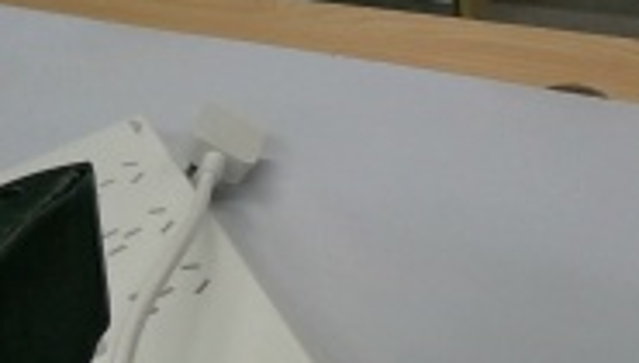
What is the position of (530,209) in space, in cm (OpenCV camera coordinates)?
(9.8, 1.3, 34.2)

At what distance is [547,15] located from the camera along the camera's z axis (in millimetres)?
1594

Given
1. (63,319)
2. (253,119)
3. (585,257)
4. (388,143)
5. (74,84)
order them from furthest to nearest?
(74,84), (253,119), (388,143), (585,257), (63,319)

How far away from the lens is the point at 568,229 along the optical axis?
0.328 metres

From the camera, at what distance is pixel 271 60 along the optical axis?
1.587 feet

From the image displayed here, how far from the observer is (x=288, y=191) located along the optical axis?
0.382 meters

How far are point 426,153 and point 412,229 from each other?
0.055 meters

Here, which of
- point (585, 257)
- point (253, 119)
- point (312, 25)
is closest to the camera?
point (585, 257)

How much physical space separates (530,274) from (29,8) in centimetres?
51.8

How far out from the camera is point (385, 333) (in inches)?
11.99

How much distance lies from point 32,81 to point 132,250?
0.779ft

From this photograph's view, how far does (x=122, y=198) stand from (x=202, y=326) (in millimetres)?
96

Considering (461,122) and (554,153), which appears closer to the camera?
(554,153)

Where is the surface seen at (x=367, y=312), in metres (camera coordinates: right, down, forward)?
(0.021, 0.054, 0.314)

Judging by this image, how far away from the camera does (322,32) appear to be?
1.765 ft

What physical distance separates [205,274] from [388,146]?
12.9 centimetres

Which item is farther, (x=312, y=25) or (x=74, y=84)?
(x=312, y=25)

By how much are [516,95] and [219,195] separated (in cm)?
17.0

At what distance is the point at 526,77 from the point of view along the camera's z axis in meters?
0.452

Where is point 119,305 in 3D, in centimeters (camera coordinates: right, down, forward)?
(-7.9, 4.9, 31.0)

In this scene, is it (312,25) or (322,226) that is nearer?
(322,226)

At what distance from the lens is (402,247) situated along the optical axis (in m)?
0.339

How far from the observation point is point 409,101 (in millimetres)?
422
